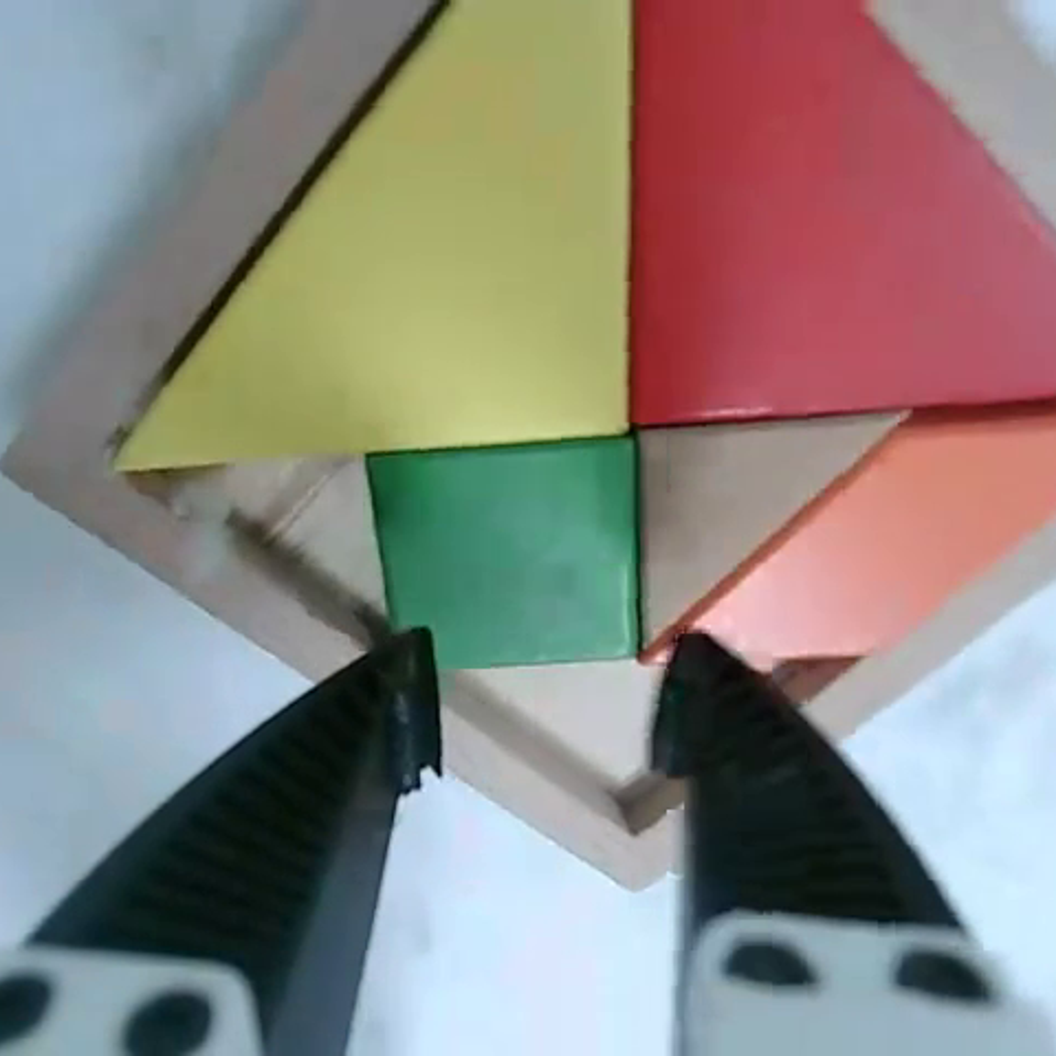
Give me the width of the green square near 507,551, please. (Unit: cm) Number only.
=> 4.0
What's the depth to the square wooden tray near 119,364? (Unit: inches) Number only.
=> 5.6
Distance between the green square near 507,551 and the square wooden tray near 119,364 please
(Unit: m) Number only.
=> 0.063
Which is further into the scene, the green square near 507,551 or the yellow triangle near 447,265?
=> green square
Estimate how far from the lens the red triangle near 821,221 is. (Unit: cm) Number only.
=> 13.4
